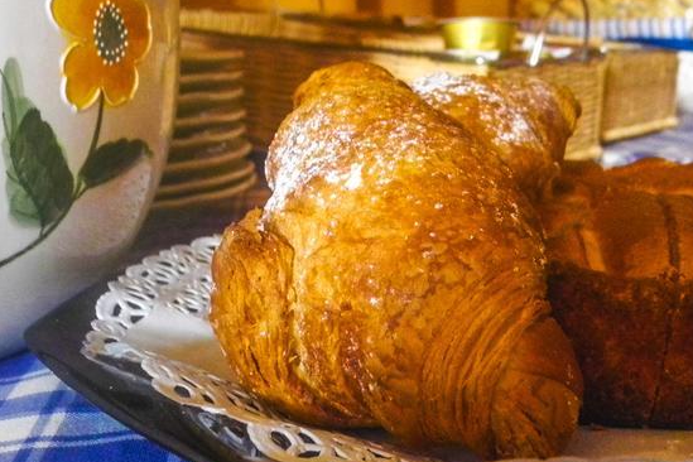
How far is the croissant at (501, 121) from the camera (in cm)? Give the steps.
Opposite edges: (425, 77), (549, 192)
True span ≈ 8.3 cm
Apparent span = √((549 − 425)² + (192 − 77)²) = 169 px
Focal length ≈ 920 px
Distance = focal length × true span ÷ apparent span = 920 × 8.3 ÷ 169 = 45.2 cm
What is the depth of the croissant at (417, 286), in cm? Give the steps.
Opposite edges: (390, 72), (390, 435)
True span ≈ 12.2 cm
Apparent span = 435 − 72 = 363 px
Distance = focal length × true span ÷ apparent span = 920 × 12.2 ÷ 363 = 30.9 cm
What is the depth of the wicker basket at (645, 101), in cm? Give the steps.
Opposite edges: (621, 44), (621, 141)
True span ≈ 12.8 cm
Apparent span = 141 − 44 = 97 px
Distance = focal length × true span ÷ apparent span = 920 × 12.8 ÷ 97 = 121.4 cm
